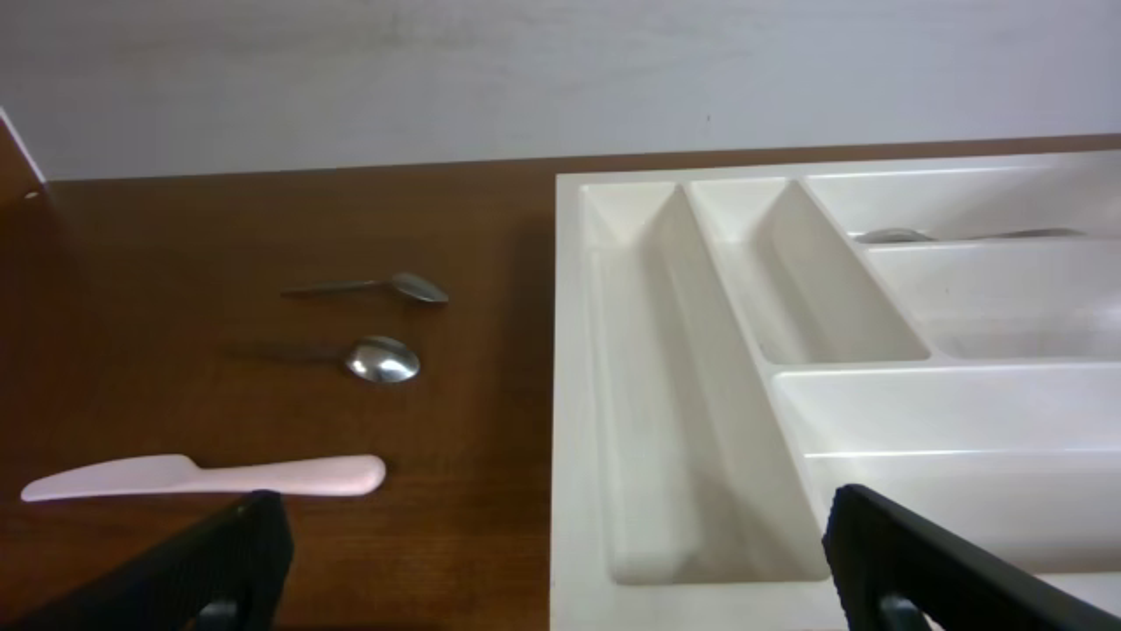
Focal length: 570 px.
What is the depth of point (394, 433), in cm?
29.8
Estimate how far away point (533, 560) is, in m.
0.239
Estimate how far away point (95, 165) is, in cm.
58.0
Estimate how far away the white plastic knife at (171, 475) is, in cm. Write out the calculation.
Physical span ~ 17.5 cm
Edge pixels: (40, 478), (384, 472)
Span in the image = sqrt((384 - 40)**2 + (478 - 472)**2) = 344 px
Depth = focal length * physical span / span in the image = 570 * 17.5 / 344 = 29.0 cm
